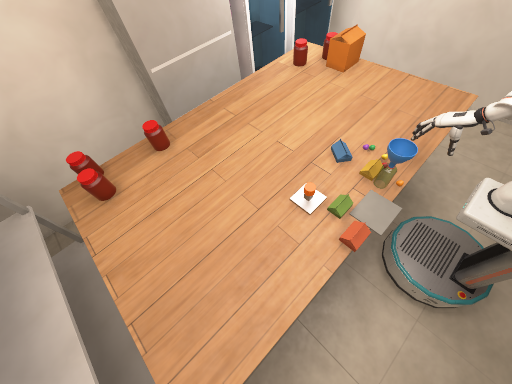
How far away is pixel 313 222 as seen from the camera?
1112 mm

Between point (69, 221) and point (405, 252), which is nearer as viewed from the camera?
point (405, 252)

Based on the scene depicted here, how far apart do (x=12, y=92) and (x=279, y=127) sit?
1872 mm

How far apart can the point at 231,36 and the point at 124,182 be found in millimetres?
1652

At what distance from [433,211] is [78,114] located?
3247 millimetres

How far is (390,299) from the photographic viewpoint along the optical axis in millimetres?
1673

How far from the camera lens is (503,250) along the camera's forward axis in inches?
46.78

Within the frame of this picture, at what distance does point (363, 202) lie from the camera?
113.9cm

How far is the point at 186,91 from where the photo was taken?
2.052 metres

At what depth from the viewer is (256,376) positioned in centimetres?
149.7

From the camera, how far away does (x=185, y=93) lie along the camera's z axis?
6.748 feet

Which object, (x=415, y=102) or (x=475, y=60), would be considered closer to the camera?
(x=415, y=102)

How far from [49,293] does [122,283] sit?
0.661 m

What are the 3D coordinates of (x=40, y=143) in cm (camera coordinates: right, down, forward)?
(-175.8, -39.6, 180.2)

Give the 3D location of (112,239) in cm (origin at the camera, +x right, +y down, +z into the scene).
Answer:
(-75.8, 25.1, 116.6)

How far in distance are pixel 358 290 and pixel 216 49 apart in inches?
94.46

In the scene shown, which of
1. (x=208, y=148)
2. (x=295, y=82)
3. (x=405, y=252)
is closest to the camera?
(x=208, y=148)

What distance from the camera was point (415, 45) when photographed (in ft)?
8.855

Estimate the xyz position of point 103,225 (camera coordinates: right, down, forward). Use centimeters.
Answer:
(-84.3, 18.5, 122.0)

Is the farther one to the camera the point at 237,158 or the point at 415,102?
the point at 415,102

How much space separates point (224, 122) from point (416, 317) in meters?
1.984

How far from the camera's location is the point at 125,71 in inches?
75.91

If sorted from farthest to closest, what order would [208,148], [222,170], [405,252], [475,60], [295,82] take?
1. [475,60]
2. [295,82]
3. [405,252]
4. [208,148]
5. [222,170]
